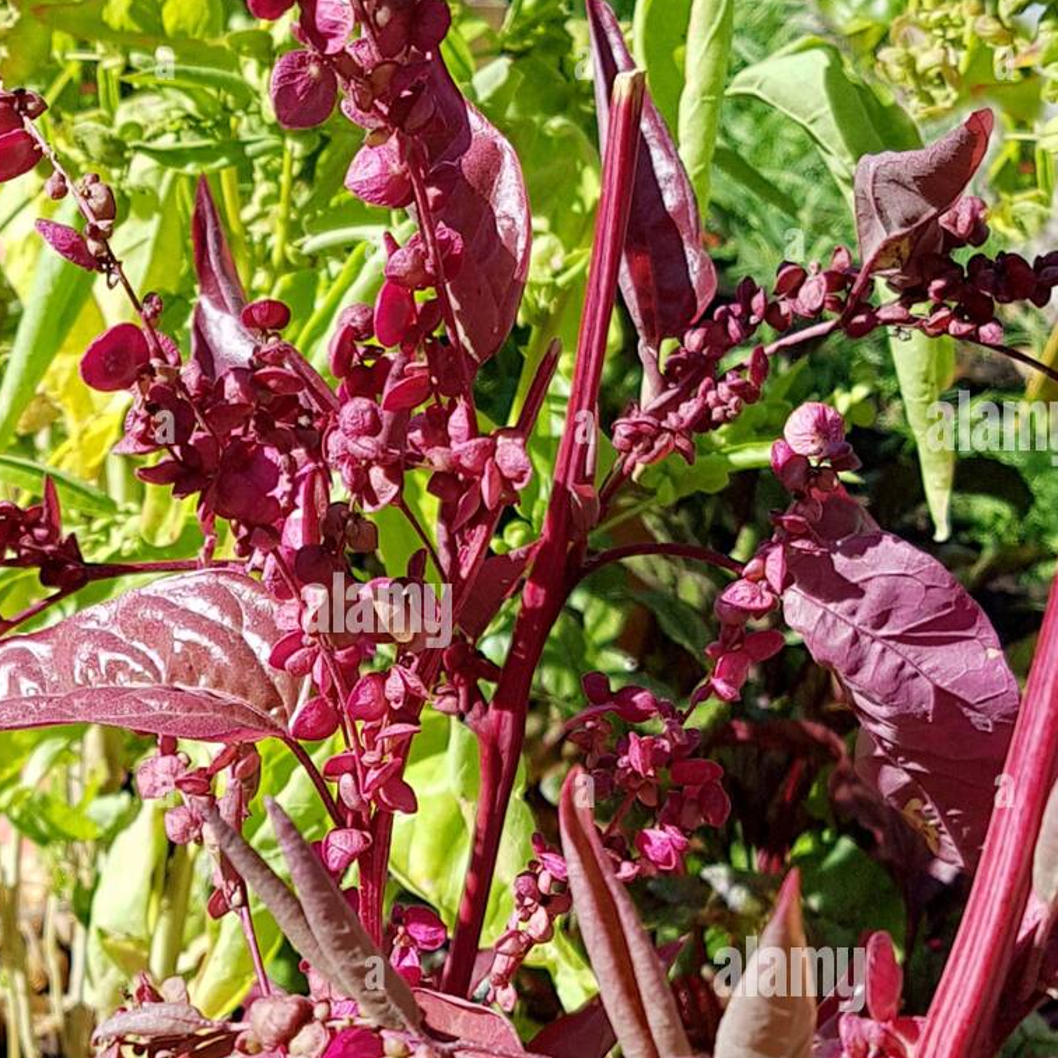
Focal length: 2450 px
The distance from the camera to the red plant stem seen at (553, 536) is 54.5 cm.
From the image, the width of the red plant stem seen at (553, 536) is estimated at 0.9 cm.
